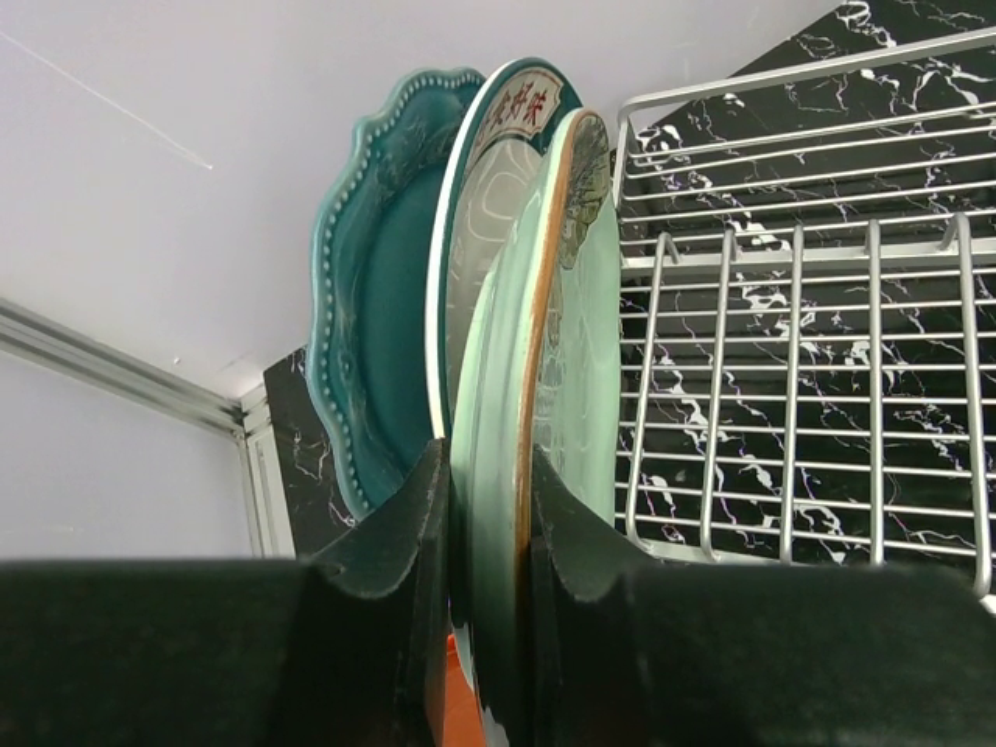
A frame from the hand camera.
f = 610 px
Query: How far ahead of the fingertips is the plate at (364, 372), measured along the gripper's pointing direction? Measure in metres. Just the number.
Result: 0.048
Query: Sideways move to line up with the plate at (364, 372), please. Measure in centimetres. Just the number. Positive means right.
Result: -4.3
